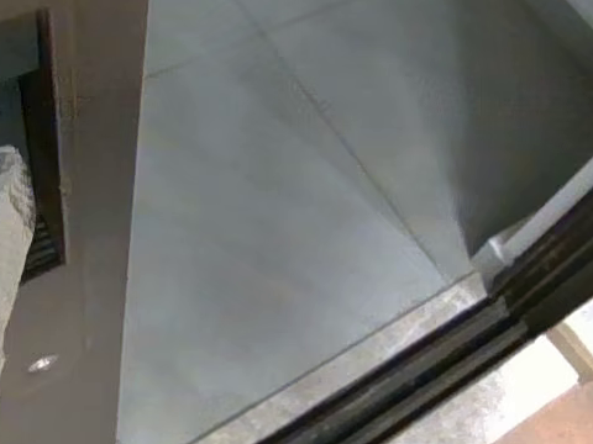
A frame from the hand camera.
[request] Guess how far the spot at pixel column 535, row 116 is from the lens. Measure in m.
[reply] About 1.58 m
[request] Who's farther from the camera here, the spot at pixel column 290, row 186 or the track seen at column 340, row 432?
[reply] The spot at pixel column 290, row 186
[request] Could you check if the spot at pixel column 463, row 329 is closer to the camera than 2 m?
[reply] Yes
